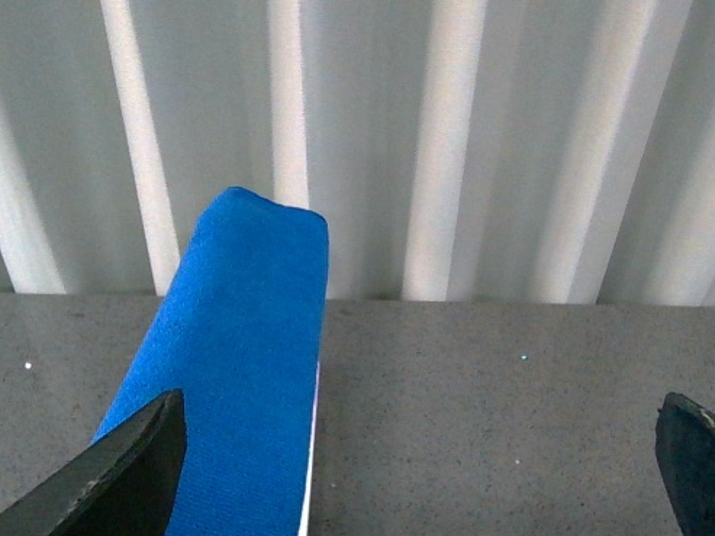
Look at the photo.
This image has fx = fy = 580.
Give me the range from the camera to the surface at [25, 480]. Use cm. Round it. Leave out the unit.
43

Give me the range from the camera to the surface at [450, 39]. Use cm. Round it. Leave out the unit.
52

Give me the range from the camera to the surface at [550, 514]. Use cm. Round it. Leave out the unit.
41

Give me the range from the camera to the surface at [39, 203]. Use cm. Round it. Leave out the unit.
59

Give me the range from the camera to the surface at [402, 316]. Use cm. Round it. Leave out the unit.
64

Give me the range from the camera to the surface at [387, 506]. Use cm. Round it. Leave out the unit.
41

